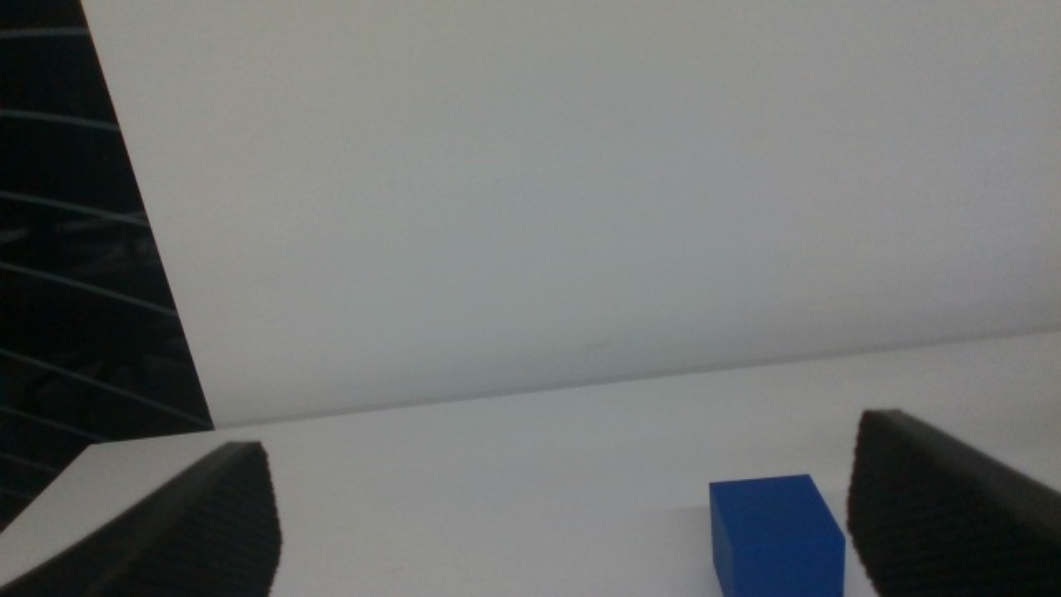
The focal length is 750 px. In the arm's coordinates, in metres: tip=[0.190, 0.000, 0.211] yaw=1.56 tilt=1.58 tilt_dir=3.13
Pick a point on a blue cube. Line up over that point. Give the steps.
Blue cube: pixel (776, 531)
Going straight down, the gripper lands: below the image
Error right in the image ≈ 0.091 m
Error up in the image ≈ 0.172 m
Image right, in the arm's axes = (cos(yaw), sin(yaw)) = (cos(1.56), sin(1.56)) = (0.011, 1.000)
Image up, in the arm's axes = (-sin(yaw), cos(yaw)) = (-1.000, 0.011)
Move = error right · image right + error up · image up = 0.091 · (0.011, 1.000) + 0.172 · (-1.000, 0.011) = (-0.171, 0.093) m
New position = tip + move = (0.190, 0.000) + (-0.171, 0.093) = (0.019, 0.093) m
Distance to move = √((-0.171)² + 0.093²) = 0.195 m
Lined up before the move (within 0.02 m)? 0.195 ≥ 0.02, so no
